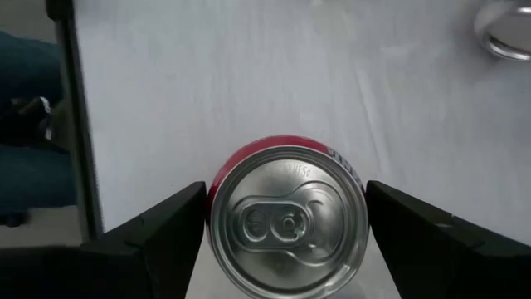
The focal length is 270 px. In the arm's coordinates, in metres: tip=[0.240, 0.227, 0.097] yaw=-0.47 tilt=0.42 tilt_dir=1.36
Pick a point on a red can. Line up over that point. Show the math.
Red can: pixel (289, 218)
Going straight down, the gripper lands at: (290, 194)
Offset right in the image ≈ 0.000 m
Offset up in the image ≈ -0.005 m
Image right, in the arm's axes = (cos(yaw), sin(yaw)) = (cos(-0.47), sin(-0.47)) = (0.892, -0.453)
Image up, in the arm's axes = (-sin(yaw), cos(yaw)) = (0.453, 0.892)
Move = offset right × image right + offset up × image up = 0.000 × (0.892, -0.453) + (-0.005) × (0.453, 0.892) = (-0.002, -0.004) m
Goal = tip + move = (0.240, 0.227) + (-0.002, -0.004) = (0.238, 0.223) m
Distance to move = √((-0.002)² + (-0.004)²) = 0.004 m
Lined up before the move (within 0.02 m)? 0.004 < 0.02, so yes
